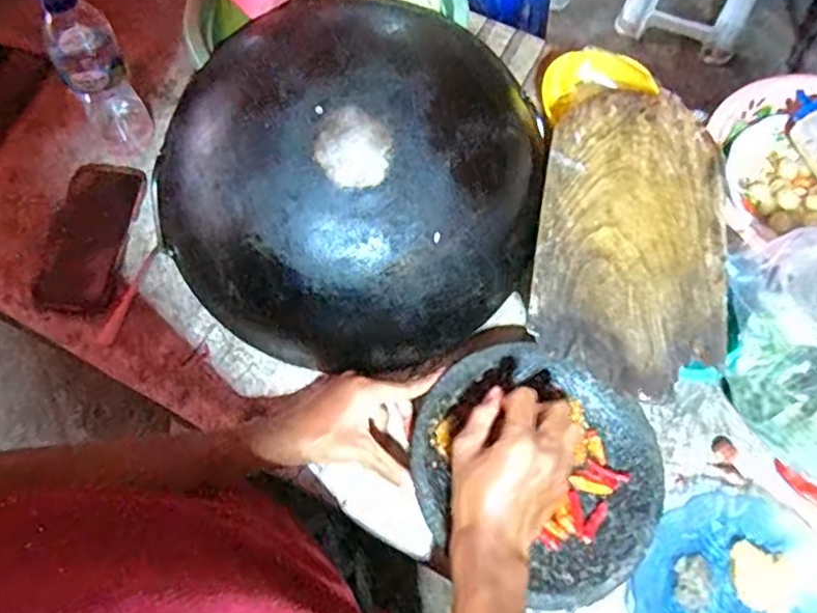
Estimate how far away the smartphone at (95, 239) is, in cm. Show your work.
Edges: (109, 164), (67, 313)
Physical size across the line of sight ≈ 16.8 cm
Size in pixels = sqrt((109 - 67)^2 + (313 - 164)^2) = 155 px
Focal length ≈ 660 px
Depth = focal length * physical size / size in pixels = 660 * 16.8 / 155 = 71.5 cm
